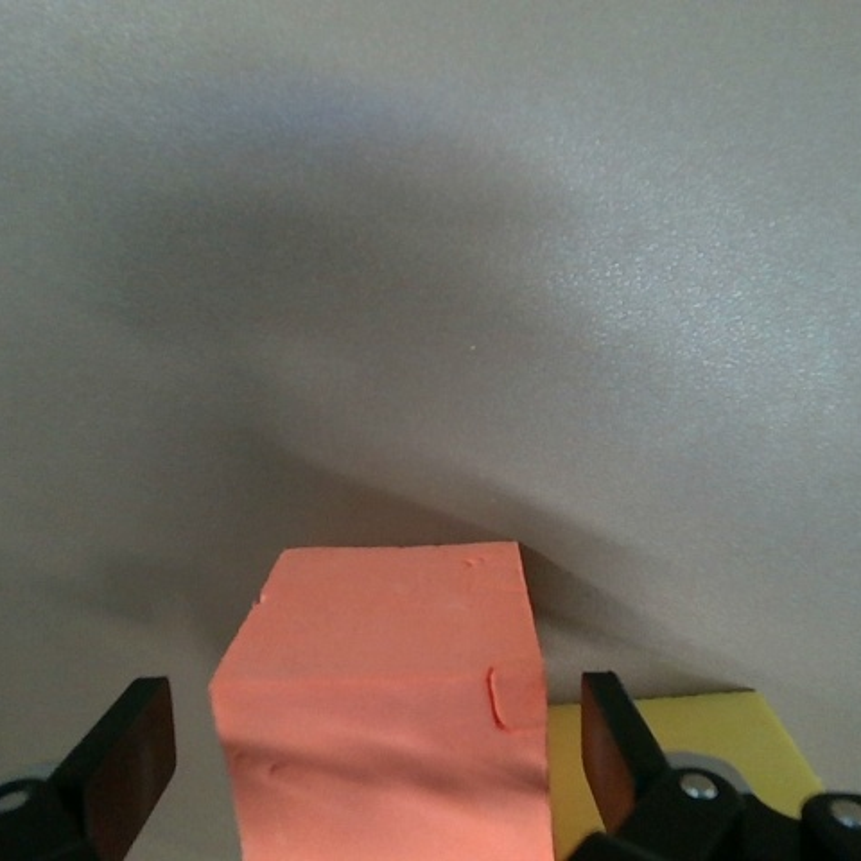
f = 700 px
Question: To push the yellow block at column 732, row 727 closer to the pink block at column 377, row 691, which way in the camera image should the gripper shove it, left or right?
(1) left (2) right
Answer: (1)

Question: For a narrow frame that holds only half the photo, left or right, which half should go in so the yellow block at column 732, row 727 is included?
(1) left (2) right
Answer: (2)

